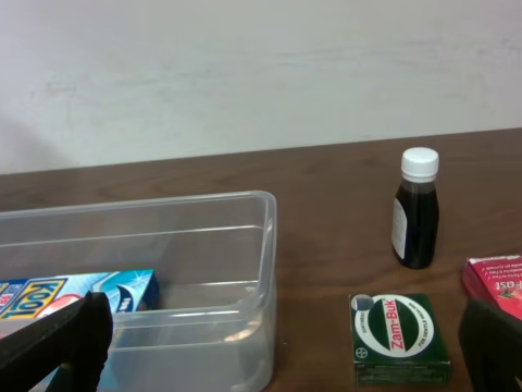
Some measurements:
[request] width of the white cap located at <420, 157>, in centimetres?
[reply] about 2.8 centimetres
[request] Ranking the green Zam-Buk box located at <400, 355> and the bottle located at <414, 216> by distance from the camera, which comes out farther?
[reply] the bottle
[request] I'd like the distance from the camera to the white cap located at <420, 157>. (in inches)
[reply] about 11.4 inches
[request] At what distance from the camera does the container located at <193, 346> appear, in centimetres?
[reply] about 20.4 centimetres
